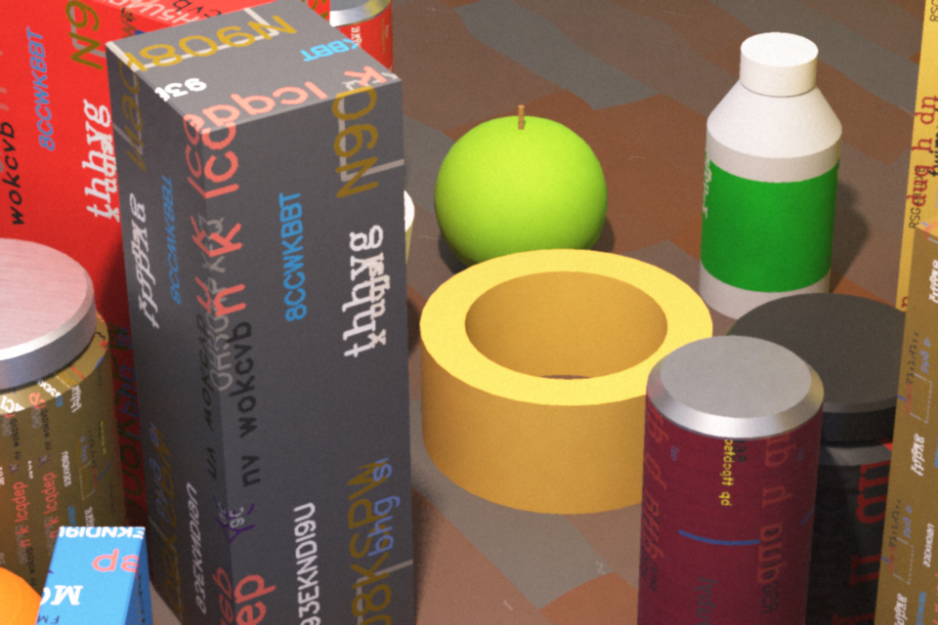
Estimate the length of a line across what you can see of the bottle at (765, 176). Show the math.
Real size ~ 5.3 cm
Opposite edges: (705, 173), (837, 180)
Size in pixels = sqrt((837 - 705)**2 + (180 - 173)**2) = 132 px
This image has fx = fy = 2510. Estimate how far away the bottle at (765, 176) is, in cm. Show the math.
Distance from the camera = focal length * real size / size in pixels = 2510 * 5.3 / 132 = 100.8 cm
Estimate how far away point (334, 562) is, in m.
0.823
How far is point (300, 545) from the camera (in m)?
0.812
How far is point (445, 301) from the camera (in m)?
0.952
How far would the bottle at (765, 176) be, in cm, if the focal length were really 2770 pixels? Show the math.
Distance from the camera = focal length * real size / size in pixels = 2770 * 5.3 / 132 = 111.2 cm
